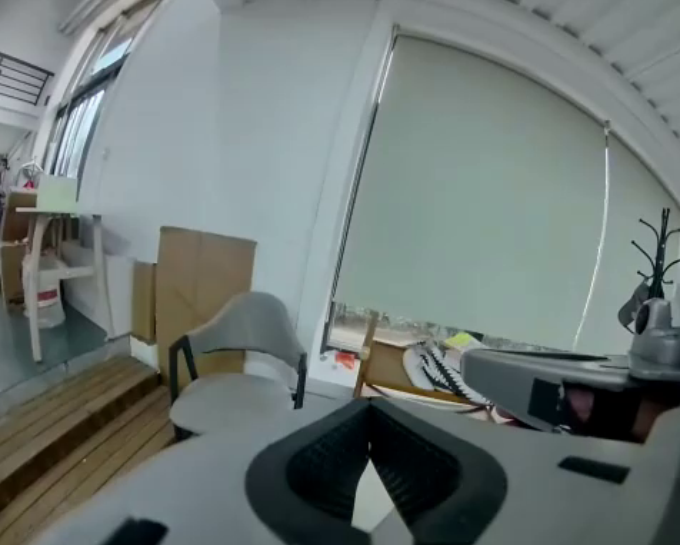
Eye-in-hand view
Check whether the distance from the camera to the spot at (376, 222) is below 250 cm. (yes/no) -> yes
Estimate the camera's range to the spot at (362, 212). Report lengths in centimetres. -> 111.9
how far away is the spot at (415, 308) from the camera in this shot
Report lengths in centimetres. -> 112.0
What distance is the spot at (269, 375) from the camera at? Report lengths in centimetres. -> 107.2
